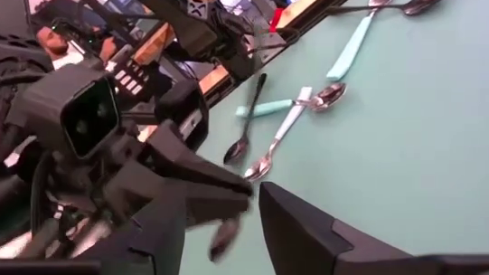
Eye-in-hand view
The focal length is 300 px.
Operator question: is the shiny spoon at [324, 99] to the gripper's left in this view?
=> Nope.
Tell me the along-axis distance from the gripper's tips to the dark spoon at [238, 148]. (in mm) Number only.
=> 322
Estimate how far the dark spoon at [238, 148] sits to the left or right of the gripper tips. (in mm)
=> 43 right
Say whether the arm needs to shift left or right to align with the teal handle at [341, 67].
=> right
Up or down, in the image from the gripper's camera, to point the fingers at the teal handle at [341, 67]?
=> up
If we only count the gripper's forward direction, how far is the teal handle at [341, 67] from the fingertips? (in mm) Number only.
=> 307
Is the shiny spoon at [324, 99] beyond where the jaws end up after a 200 millimetres advance along their pointing direction?
=> Yep.
